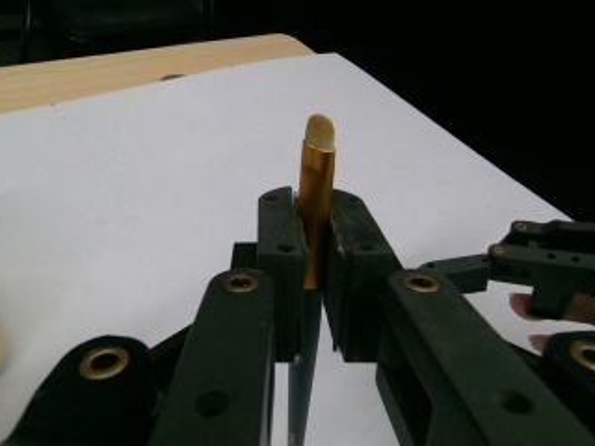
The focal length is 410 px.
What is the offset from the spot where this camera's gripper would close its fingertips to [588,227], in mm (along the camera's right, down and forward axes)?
(142, 0, 97)

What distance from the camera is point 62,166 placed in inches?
11.87

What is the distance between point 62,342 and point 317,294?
7.25 inches

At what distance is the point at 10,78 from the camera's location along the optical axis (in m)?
0.38

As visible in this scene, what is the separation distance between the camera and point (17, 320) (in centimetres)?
22.0

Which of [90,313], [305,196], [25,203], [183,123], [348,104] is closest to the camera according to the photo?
[305,196]

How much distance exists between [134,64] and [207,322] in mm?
477

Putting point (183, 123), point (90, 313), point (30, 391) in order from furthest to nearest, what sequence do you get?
point (183, 123) > point (90, 313) > point (30, 391)

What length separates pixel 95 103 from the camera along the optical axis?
36.0 cm

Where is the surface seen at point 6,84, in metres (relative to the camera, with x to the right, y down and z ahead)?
(-0.277, -0.132, 0.370)

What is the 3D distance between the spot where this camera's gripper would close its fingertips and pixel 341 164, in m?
0.30

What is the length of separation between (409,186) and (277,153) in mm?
139

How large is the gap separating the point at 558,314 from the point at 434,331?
0.21 meters

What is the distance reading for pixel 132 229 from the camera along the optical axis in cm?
28.4

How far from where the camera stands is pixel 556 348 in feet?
0.20

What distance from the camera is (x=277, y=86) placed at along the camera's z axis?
46.8 centimetres

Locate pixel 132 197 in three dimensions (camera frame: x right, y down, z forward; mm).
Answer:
(-125, -19, 303)

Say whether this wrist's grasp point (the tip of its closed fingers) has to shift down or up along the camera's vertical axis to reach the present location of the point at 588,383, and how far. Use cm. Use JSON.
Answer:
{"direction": "down", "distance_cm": 2.0}

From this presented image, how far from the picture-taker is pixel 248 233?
31.4 cm

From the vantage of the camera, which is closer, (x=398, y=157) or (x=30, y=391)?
(x=30, y=391)

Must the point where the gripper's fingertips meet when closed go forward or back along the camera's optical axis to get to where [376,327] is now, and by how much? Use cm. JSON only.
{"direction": "back", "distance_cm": 2.6}

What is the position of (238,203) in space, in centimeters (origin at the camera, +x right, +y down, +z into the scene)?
(-4.8, -1.6, 33.1)

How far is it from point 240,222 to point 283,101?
0.19m

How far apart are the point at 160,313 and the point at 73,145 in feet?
0.55

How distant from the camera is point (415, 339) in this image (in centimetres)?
6.4

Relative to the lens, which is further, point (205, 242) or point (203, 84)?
point (203, 84)

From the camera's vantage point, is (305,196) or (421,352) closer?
(421,352)
